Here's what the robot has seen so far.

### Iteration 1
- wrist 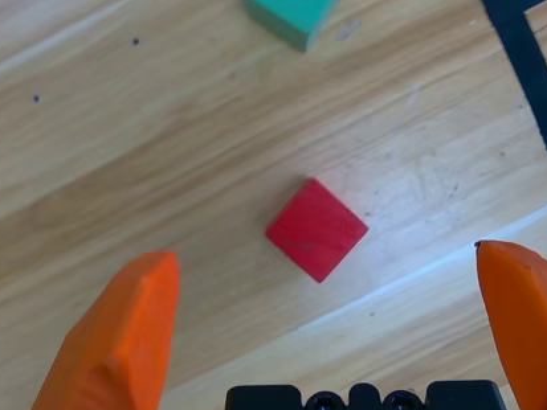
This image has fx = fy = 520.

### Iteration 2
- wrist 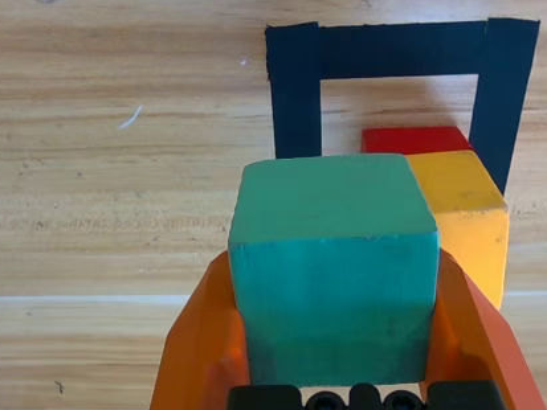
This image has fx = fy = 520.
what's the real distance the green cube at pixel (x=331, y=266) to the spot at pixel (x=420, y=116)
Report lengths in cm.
12.8 cm
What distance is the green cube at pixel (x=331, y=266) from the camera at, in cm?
10.6 cm
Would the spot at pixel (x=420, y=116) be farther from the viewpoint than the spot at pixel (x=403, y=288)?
yes
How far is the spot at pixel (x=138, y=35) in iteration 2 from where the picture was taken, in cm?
20.5 cm
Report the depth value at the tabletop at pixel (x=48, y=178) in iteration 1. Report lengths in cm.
31.2 cm
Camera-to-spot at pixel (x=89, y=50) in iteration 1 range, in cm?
30.8 cm
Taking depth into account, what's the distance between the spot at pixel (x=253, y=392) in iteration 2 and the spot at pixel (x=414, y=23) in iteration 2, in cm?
16.2 cm
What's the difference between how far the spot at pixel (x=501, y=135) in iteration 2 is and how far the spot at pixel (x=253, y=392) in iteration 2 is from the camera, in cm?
13.6 cm
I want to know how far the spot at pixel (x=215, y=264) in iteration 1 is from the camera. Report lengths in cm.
31.2 cm
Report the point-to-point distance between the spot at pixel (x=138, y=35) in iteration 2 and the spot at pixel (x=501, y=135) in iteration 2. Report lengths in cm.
15.1 cm
